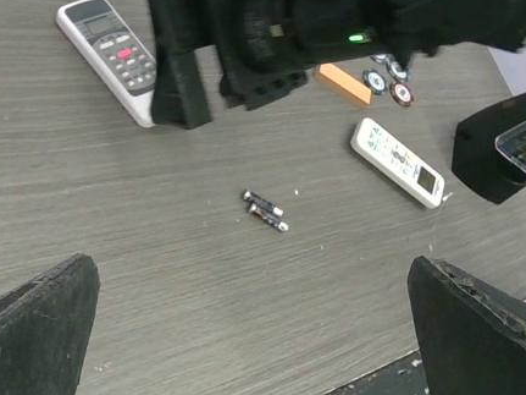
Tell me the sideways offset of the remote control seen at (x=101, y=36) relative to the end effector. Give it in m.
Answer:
left 0.151
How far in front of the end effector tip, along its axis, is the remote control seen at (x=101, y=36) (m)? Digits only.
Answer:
0.343
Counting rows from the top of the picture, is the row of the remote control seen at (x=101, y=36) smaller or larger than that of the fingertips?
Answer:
smaller
